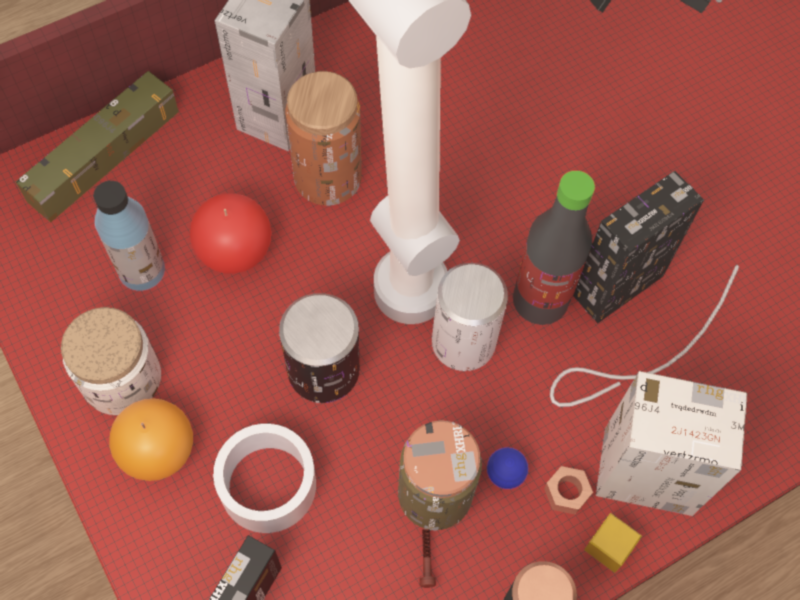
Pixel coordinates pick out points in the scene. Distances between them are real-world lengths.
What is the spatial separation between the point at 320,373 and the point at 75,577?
809 mm

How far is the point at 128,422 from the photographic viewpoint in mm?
1018

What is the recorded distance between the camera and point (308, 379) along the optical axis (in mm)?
1043

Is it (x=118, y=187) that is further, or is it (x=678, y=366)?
(x=678, y=366)

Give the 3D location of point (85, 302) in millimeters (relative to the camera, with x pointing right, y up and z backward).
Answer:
(-330, -3, -1145)

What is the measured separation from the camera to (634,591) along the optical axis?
64.50 inches

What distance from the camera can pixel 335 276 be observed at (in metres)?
1.164

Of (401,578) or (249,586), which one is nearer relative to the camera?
(249,586)

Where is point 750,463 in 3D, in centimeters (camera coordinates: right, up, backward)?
(34.8, -16.2, -108.5)

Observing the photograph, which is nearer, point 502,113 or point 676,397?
point 676,397

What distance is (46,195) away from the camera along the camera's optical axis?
114.8cm

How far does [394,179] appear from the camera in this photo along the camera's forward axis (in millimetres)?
914

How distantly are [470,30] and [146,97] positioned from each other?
1.284 feet

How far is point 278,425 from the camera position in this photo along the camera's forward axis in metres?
1.042

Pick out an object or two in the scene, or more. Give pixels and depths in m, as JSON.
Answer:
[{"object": "can", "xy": [468, 316], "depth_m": 1.013}, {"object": "bottle", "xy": [127, 237], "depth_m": 1.053}]

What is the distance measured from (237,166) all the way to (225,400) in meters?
0.277

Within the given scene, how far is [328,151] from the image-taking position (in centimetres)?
109.8

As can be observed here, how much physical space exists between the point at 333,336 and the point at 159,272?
0.786 ft
